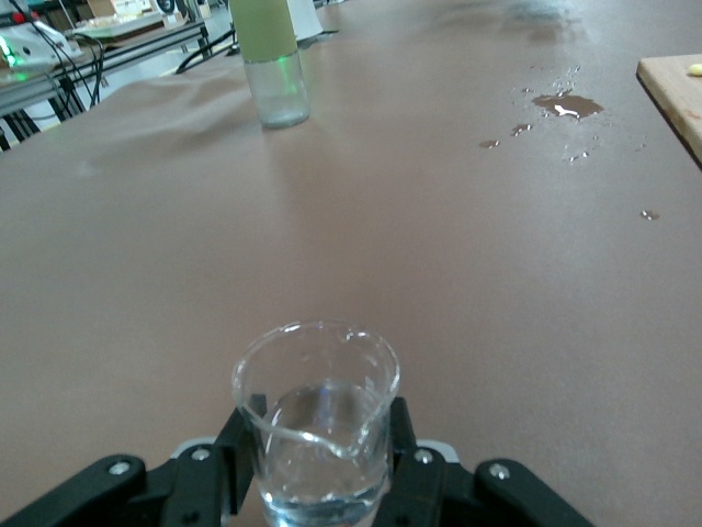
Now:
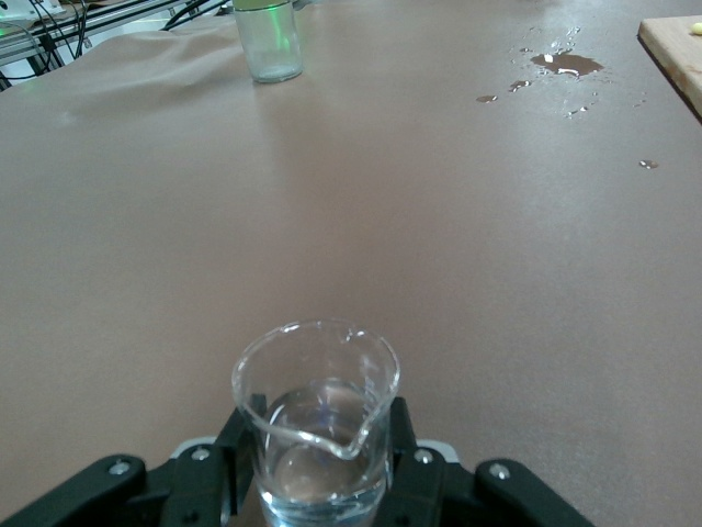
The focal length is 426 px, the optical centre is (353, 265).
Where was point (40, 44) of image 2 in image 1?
[59, 86]
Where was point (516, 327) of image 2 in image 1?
[519, 394]
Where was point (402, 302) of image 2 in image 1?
[407, 366]
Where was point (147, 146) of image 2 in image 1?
[161, 197]
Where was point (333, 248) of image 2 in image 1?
[341, 308]
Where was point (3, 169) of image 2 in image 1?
[26, 222]
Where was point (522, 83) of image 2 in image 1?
[524, 127]
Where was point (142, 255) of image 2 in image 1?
[157, 314]
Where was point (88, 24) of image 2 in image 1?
[105, 65]
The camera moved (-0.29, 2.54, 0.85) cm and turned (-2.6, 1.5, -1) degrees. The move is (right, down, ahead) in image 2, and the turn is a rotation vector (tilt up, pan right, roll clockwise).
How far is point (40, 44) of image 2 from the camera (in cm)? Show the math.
Match in image 1: (59, 86)
Lens distortion: small
Corrected for the turn = (59, 86) rotated by (2.6, -1.5, 1) degrees = (39, 54)
Shift in y = 54 − 44 = 10 px
Pixels from centre = 54 − 265 = -211 px
Depth = (focal length × move down − pixels from centre × move ahead) / shift = (426 × 2.54 − (-211) × 0.85) / 10 = (1082.04 − (-179.35)) / 10 = 1261.39 / 10 = 126.1 cm
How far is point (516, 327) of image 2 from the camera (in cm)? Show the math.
Match in image 1: (519, 394)
Lens distortion: small
Corrected for the turn = (519, 394) rotated by (2.6, -1.5, 1) degrees = (502, 375)
Shift in y = 375 − 327 = 48 px
Pixels from centre = 375 − 265 = 110 px
Depth = (focal length × move down − pixels from centre × move ahead) / shift = (426 × 2.54 − 110 × 0.85) / 48 = (1082.04 − 93.5) / 48 = 988.54 / 48 = 20.6 cm
